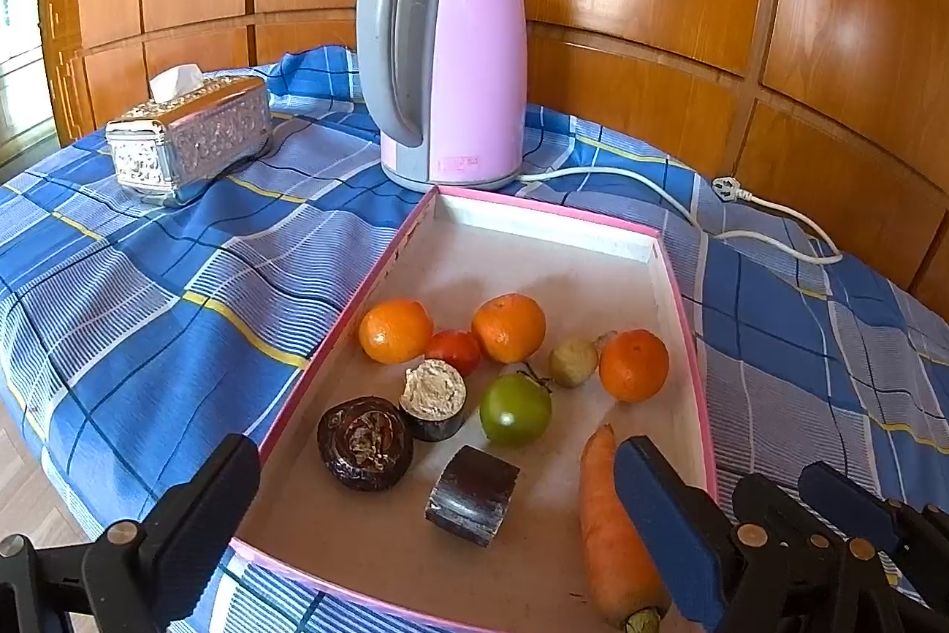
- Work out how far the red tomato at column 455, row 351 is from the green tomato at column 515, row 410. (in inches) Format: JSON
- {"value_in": 2}
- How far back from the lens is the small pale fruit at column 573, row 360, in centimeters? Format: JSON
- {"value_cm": 23}
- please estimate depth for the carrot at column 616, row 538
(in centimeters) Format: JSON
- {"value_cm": 14}
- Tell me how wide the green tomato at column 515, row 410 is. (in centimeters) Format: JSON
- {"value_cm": 3}
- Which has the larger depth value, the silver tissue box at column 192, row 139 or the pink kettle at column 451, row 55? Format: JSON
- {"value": "silver tissue box"}
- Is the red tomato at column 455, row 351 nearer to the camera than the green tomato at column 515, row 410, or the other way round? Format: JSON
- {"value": "green tomato"}
